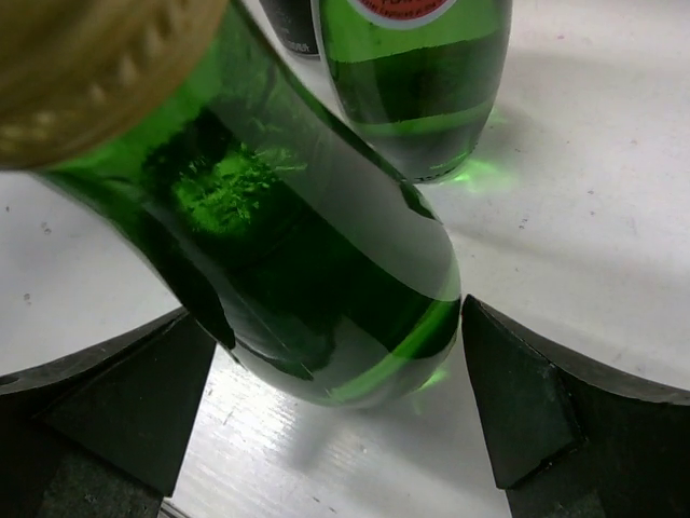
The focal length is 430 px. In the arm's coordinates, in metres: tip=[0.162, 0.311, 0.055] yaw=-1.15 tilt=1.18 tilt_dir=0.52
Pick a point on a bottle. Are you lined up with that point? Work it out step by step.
Bottle: at (415, 65)
Going straight down, the gripper lands at: (367, 327)
Offset right in the image ~ 0.033 m
Offset up in the image ~ 0.069 m
Image right, in the arm's axes = (cos(yaw), sin(yaw)) = (cos(-1.15), sin(-1.15)) = (0.408, -0.913)
Image up, in the arm's axes = (-sin(yaw), cos(yaw)) = (0.913, 0.408)
Move = offset right * image right + offset up * image up = 0.033 * (0.408, -0.913) + 0.069 * (0.913, 0.408) = (0.076, -0.002) m
Goal = tip + move = (0.162, 0.311) + (0.076, -0.002) = (0.238, 0.309) m
Distance to move = sqrt(0.076**2 + (-0.002)**2) = 0.076 m
Lined up (within 0.02 m)? 0.076 >= 0.02, so no
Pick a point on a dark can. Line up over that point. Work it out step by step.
Dark can: at (291, 21)
Going straight down, the gripper lands at: (367, 327)
Offset right in the image ~ -0.031 m
Offset up in the image ~ 0.150 m
Image right, in the arm's axes = (cos(yaw), sin(yaw)) = (cos(-1.15), sin(-1.15)) = (0.408, -0.913)
Image up, in the arm's axes = (-sin(yaw), cos(yaw)) = (0.913, 0.408)
Move = offset right * image right + offset up * image up = -0.031 * (0.408, -0.913) + 0.150 * (0.913, 0.408) = (0.124, 0.090) m
Goal = tip + move = (0.162, 0.311) + (0.124, 0.090) = (0.286, 0.401) m
Distance to move = sqrt(0.124**2 + 0.090**2) = 0.153 m
Lined up before the move (within 0.02 m)? 0.153 >= 0.02, so no
